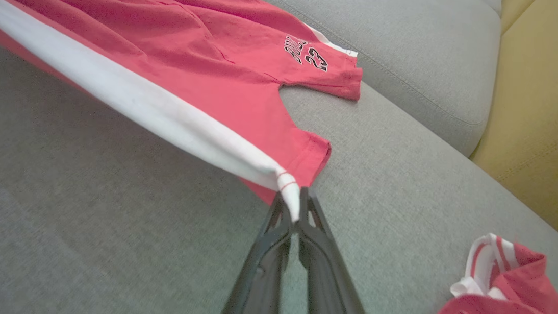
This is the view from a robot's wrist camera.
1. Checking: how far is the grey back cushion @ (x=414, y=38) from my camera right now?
approximately 0.533 metres
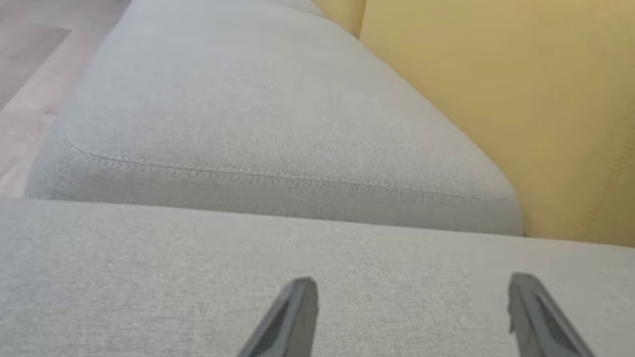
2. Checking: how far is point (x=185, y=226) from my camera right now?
approximately 0.332 metres
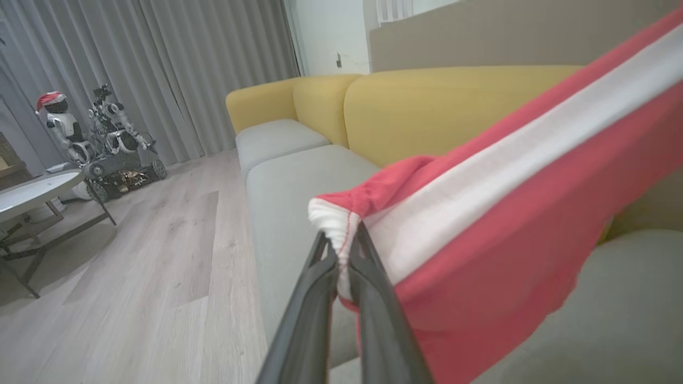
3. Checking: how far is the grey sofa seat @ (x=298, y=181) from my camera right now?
approximately 1.035 metres
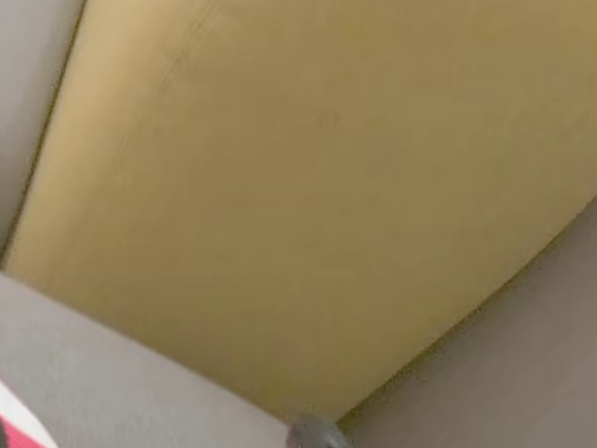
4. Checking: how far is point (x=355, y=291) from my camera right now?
approximately 0.532 metres
